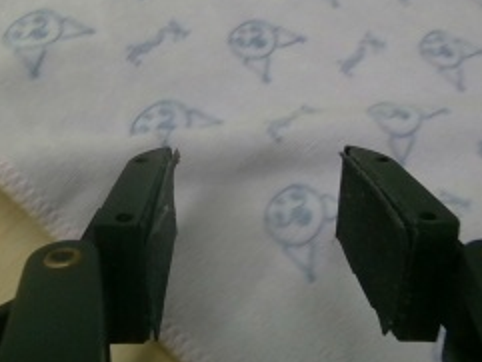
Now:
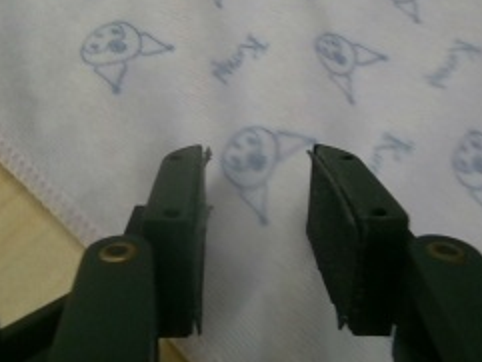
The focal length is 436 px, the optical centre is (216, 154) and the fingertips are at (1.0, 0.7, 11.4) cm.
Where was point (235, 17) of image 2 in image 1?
[157, 4]
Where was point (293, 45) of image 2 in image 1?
[212, 30]
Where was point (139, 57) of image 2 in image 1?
[58, 40]
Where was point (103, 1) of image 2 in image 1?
out of view
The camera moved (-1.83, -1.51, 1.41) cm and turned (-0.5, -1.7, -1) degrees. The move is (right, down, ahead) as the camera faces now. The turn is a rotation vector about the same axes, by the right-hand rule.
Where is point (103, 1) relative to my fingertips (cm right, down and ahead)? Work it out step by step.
Match in image 1: out of view, so can't triangulate
Estimated depth ≈ 15.2 cm
Right of the camera = (x - centre x) × depth / focal length = (103 - 216) × 15.2 / 436 = -3.9 cm
Down from the camera = (y - centre y) × depth / focal length = (1 - 154) × 15.2 / 436 = -5.3 cm
From the fingertips = (right, down, depth) - fingertips = (-3.9, -5.3, 15.2) - (1.0, 0.7, 11.4) = (-4.9, -6.0, 3.8) cm
Between the fingers? no
